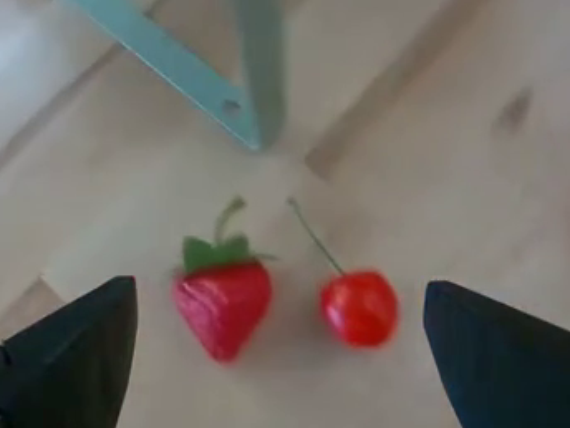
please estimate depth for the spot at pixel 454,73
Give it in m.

Around 0.211 m.

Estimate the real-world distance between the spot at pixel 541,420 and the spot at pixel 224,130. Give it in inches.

Around 6.0 in.

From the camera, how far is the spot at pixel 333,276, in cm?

Around 18.9 cm.

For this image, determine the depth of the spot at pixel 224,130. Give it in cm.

Around 20.3 cm.

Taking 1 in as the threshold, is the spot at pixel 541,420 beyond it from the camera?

Yes.

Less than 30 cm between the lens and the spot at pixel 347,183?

Yes.

